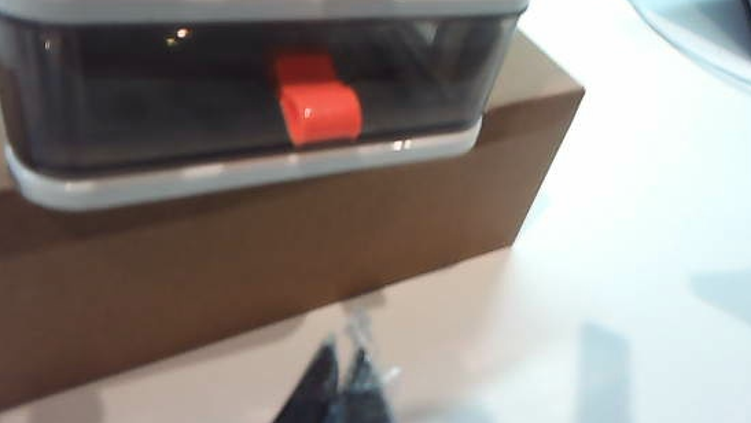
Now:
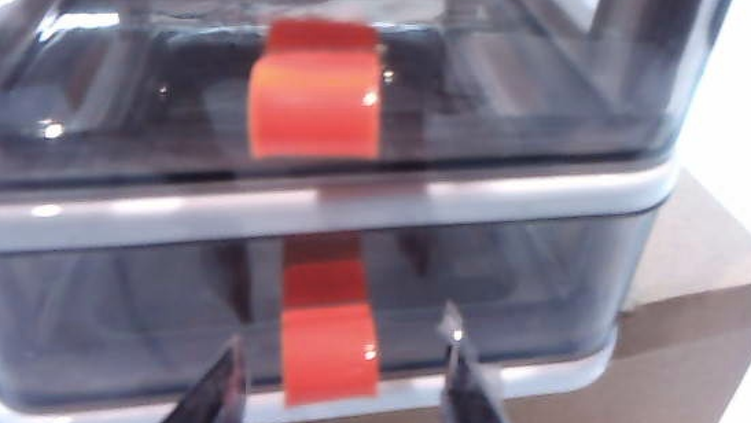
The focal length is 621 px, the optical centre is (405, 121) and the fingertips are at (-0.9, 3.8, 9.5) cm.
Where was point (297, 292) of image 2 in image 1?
[288, 75]
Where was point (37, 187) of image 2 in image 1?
out of view
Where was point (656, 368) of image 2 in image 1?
[500, 154]
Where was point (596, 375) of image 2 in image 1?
[470, 147]
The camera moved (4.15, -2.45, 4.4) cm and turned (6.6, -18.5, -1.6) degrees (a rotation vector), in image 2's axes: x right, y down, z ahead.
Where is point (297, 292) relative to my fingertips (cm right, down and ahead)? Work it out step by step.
Same point in image 1: (288, 75)
Lens distortion: small
Without the rotation = (288, 75) rotated by (-6.6, 18.5, 1.6) degrees = (491, 147)
Disparity in x = 491 - 297 = 194 px
Pixels from centre = 491 - 405 = 86 px
Depth = (focal length · move right - pixels from centre · move ahead) / disparity = (621 · 4.15 - 86 · 4.4) / 194 = (2577.15 - 378.4) / 194 = 2198.75 / 194 = 11.3 cm
Right of the camera = (x - centre x) · depth / focal length = (297 - 405) · 11.3 / 621 = -2.0 cm
Down from the camera = (y - centre y) · depth / focal length = (292 - 121) · 11.3 / 621 = 3.1 cm
Offset = (right, down, depth) - fingertips = (-2.0, 3.1, 11.3) - (-0.9, 3.8, 9.5) = (-1.1, -0.7, 1.8) cm
Between the fingers? no
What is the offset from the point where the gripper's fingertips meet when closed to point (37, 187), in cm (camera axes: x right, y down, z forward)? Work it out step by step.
Same point in image 1: out of view, so can't triangulate
Depth ≈ 9.3 cm
Right of the camera = (x - centre x) · depth / focal length = (37 - 405) · 9.3 / 621 = -5.5 cm
Down from the camera = (y - centre y) · depth / focal length = (187 - 121) · 9.3 / 621 = 1.0 cm
Offset = (right, down, depth) - fingertips = (-5.5, 1.0, 9.3) - (-0.9, 3.8, 9.5) = (-4.6, -2.8, -0.2) cm
Between the fingers? no
